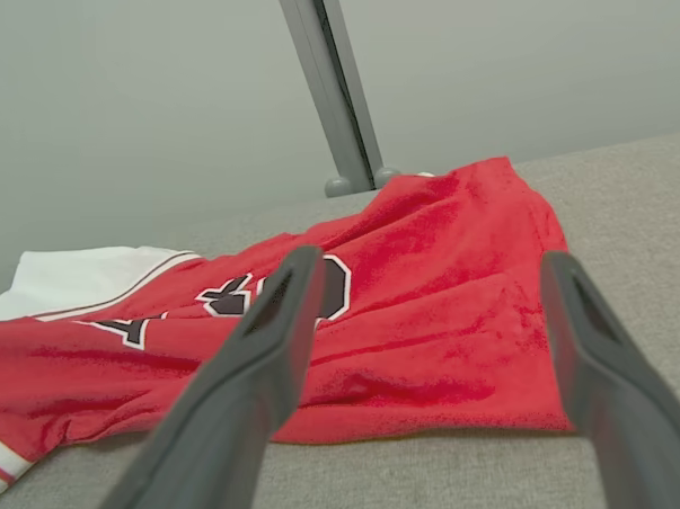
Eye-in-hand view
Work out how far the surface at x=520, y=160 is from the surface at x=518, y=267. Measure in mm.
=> 453
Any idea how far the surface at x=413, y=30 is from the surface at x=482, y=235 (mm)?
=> 399
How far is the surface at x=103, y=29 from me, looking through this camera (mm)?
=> 693
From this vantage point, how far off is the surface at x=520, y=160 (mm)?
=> 700
